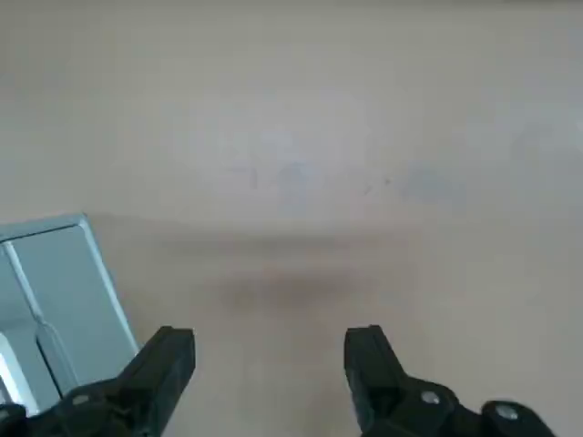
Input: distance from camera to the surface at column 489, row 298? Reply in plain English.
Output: From the viewpoint of this photo, the surface at column 489, row 298 is 0.60 m away.
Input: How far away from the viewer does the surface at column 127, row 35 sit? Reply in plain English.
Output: The depth of the surface at column 127, row 35 is 0.52 m.
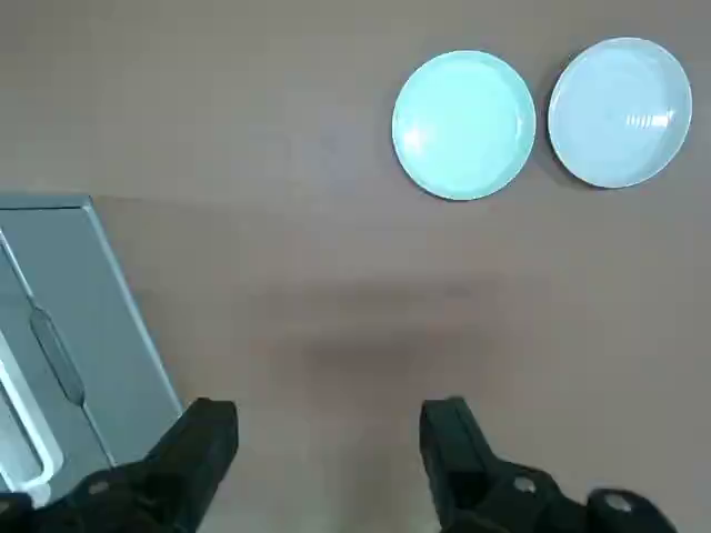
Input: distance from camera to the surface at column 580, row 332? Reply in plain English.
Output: From the viewpoint of this photo, the surface at column 580, row 332 is 0.61 m away.
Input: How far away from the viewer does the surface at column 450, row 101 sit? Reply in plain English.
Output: The depth of the surface at column 450, row 101 is 0.56 m.
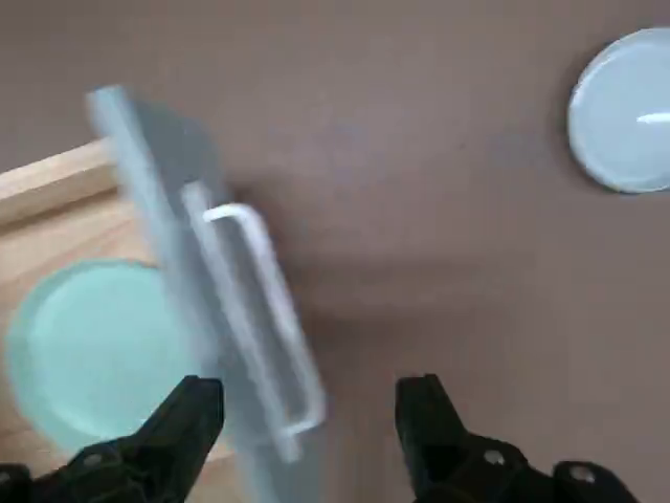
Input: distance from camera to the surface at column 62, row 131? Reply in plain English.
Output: From the viewpoint of this photo, the surface at column 62, row 131 is 0.50 m away.
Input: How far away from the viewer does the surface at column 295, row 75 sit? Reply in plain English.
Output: The depth of the surface at column 295, row 75 is 0.49 m.
